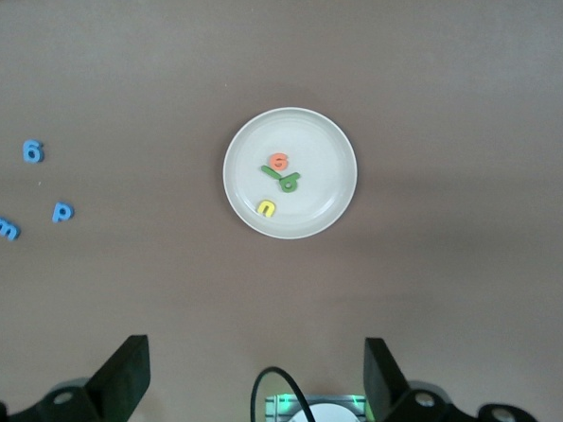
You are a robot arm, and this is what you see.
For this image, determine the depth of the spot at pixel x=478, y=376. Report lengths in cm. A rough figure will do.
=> about 69 cm
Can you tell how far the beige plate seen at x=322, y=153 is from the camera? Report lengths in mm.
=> about 553 mm
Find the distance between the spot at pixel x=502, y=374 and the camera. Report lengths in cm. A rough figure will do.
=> about 69 cm
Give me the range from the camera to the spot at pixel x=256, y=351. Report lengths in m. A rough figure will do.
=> about 0.67 m
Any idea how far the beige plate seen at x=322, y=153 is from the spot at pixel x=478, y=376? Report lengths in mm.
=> about 530 mm
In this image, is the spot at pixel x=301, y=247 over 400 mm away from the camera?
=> yes
